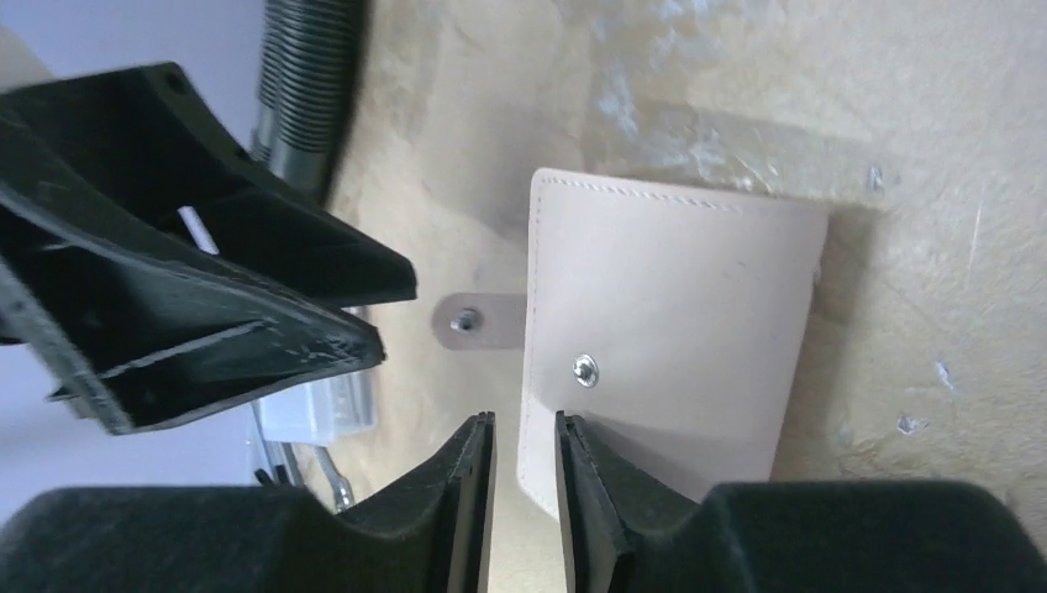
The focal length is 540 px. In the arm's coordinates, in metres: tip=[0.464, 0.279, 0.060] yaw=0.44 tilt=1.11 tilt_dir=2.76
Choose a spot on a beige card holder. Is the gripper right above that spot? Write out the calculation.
Beige card holder: at (674, 268)
Going straight down, the gripper lands at: (563, 391)
Offset right in the image ≈ 0.037 m
Offset up in the image ≈ 0.037 m
Image right, in the arm's axes = (cos(yaw), sin(yaw)) = (cos(0.44), sin(0.44)) = (0.905, 0.426)
Image up, in the arm's axes = (-sin(yaw), cos(yaw)) = (-0.426, 0.905)
Move = offset right × image right + offset up × image up = 0.037 × (0.905, 0.426) + 0.037 × (-0.426, 0.905) = (0.018, 0.049) m
New position = tip + move = (0.464, 0.279) + (0.018, 0.049) = (0.482, 0.328) m
Distance to move = √(0.018² + 0.049²) = 0.052 m
Lined up (within 0.02 m)? 0.052 ≥ 0.02, so no
